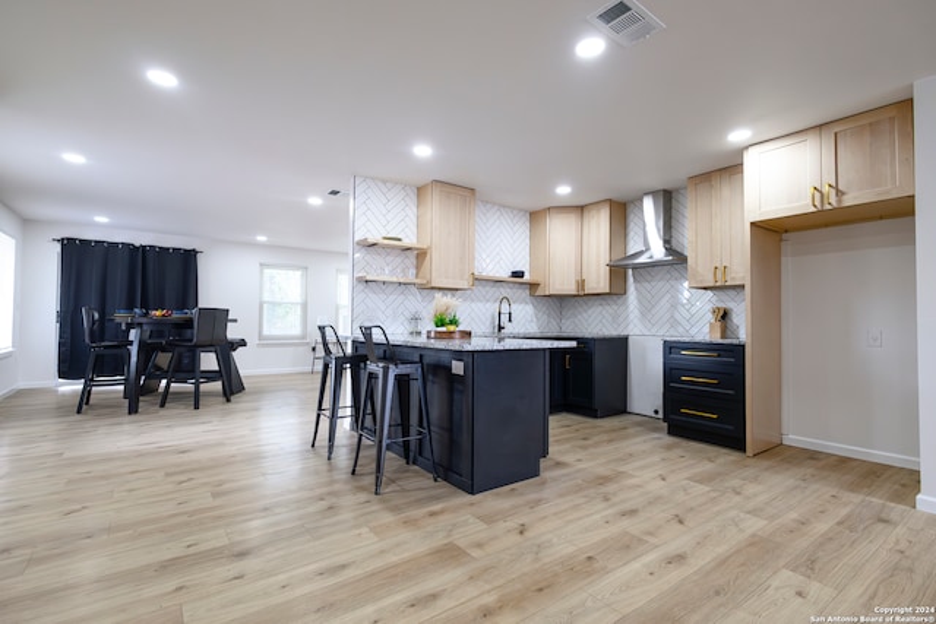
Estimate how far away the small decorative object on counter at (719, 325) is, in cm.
430.1
